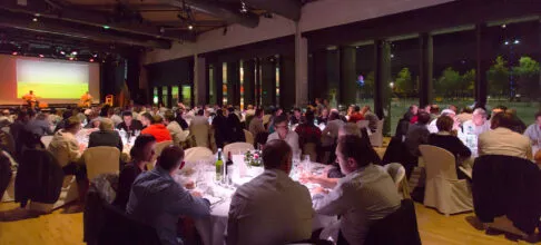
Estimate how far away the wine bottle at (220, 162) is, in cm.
328.3
